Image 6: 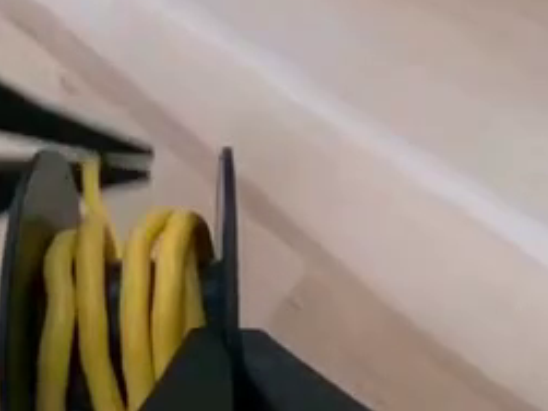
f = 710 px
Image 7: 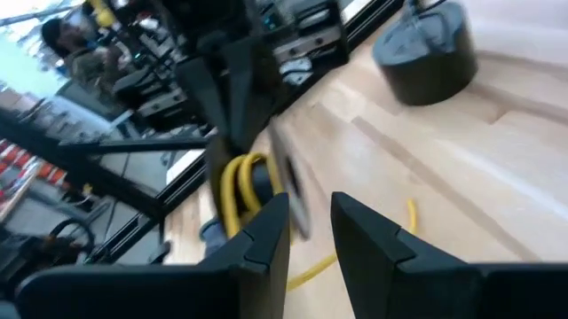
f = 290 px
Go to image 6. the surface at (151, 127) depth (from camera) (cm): 29.8
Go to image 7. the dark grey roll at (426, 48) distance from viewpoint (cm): 30.7
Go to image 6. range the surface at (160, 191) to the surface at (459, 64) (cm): 12.1
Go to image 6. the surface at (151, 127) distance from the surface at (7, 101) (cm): 10.3
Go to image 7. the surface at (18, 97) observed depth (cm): 360.8
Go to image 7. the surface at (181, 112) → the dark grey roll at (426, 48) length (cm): 26.1
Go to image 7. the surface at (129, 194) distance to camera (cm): 56.6
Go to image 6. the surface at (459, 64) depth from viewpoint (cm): 25.7
